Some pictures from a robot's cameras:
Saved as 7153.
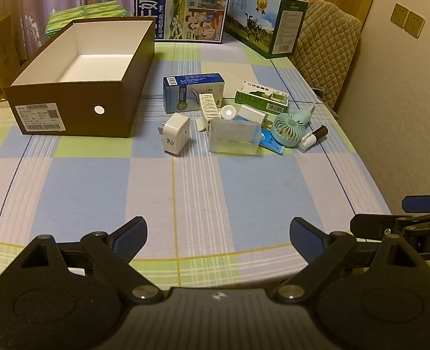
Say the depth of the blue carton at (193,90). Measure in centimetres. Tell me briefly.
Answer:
The camera is 47.0 centimeters from the blue carton at (193,90).
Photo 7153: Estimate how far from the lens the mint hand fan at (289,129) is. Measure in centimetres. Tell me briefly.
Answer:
44.7 centimeters.
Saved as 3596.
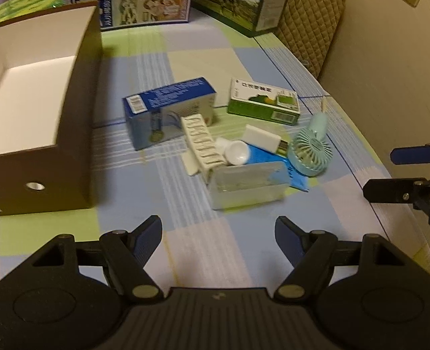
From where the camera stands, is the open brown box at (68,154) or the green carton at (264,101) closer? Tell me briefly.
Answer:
It looks like the open brown box is nearer.
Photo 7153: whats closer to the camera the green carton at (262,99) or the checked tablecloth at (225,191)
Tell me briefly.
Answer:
The checked tablecloth, I think.
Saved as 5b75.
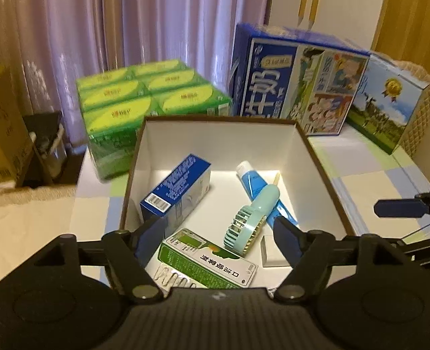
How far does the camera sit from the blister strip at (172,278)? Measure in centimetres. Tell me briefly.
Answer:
26.4 centimeters, roughly.
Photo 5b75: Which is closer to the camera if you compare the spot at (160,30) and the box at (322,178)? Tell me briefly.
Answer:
The box at (322,178) is in front.
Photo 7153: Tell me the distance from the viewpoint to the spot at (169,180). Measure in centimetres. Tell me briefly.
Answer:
38.7 centimeters from the camera.
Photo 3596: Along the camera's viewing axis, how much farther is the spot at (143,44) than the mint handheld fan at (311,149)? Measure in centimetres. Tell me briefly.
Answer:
14.0 centimeters behind.
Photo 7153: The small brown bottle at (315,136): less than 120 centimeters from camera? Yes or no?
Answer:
Yes.
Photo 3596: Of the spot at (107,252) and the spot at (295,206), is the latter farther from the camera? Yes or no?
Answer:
Yes.
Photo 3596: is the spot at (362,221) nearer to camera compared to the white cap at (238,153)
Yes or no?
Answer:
No.
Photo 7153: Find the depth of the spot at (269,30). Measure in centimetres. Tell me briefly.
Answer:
That's 64.7 centimeters.
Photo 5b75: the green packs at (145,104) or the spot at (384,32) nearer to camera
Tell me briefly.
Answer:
The green packs at (145,104) are nearer the lens.
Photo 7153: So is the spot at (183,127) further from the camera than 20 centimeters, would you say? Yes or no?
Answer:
Yes.
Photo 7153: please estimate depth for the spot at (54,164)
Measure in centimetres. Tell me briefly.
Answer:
37.1 centimeters.
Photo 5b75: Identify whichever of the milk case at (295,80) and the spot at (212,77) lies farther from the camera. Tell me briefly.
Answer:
The spot at (212,77) is further away.
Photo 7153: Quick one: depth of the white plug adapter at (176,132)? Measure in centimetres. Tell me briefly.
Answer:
The depth is 38.0 centimeters.
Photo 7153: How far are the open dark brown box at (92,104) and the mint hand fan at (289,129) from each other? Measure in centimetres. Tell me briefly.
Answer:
Around 35.4 centimeters.
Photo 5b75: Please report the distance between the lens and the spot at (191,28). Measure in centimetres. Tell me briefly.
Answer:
Roughly 117.9 centimeters.
